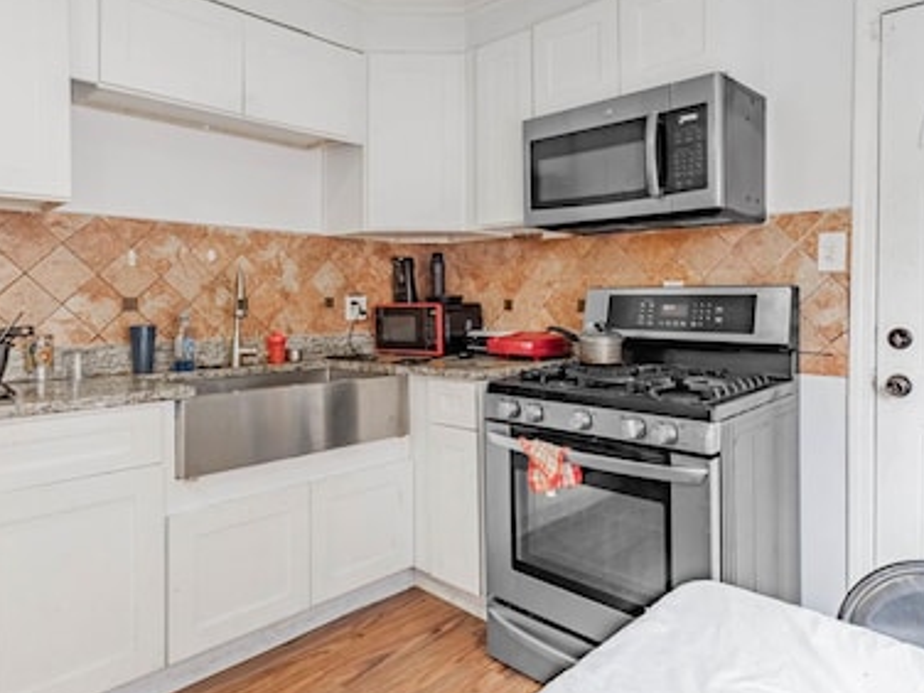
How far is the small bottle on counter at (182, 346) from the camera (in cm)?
249.0
